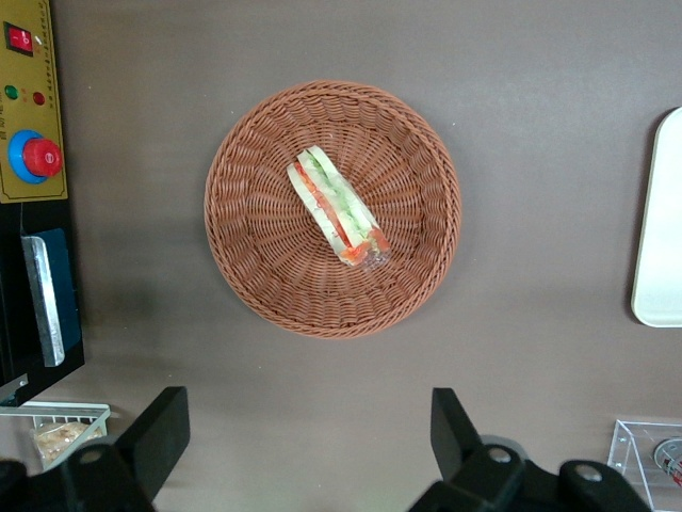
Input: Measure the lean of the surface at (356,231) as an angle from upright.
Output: around 52 deg
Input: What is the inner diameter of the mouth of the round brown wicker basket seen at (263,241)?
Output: around 275mm
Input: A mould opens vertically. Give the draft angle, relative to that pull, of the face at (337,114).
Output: around 33 deg
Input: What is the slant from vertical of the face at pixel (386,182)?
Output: around 84 deg
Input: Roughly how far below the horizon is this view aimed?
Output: around 76 deg
